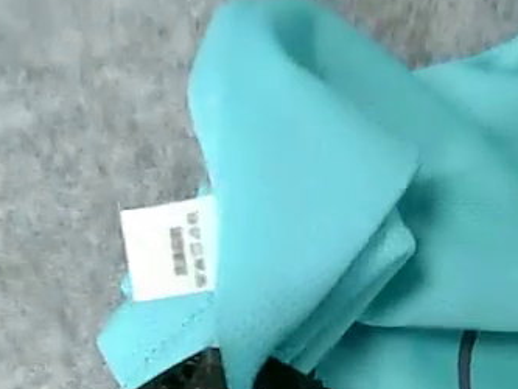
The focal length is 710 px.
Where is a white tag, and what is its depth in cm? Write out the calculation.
Location: (168, 249)
Edges: (164, 204), (180, 295)
Apparent size = sqrt((180 - 164)^2 + (295 - 204)^2) = 92 px
Actual size ≈ 1.9 cm
Depth = focal length * actual size / apparent size = 710 * 1.9 / 92 = 14.7 cm
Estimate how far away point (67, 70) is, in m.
0.15
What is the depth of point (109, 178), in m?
0.15
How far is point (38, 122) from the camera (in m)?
0.15
